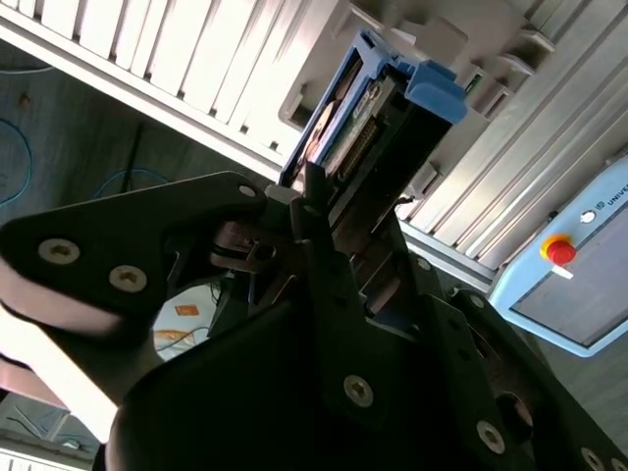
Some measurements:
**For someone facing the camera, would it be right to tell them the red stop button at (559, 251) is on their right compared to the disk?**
no

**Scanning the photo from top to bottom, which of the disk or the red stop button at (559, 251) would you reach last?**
the red stop button

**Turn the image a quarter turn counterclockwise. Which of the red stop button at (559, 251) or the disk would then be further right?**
the red stop button

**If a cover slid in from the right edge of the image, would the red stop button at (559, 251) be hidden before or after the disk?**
before

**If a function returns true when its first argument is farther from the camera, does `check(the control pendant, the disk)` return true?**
yes

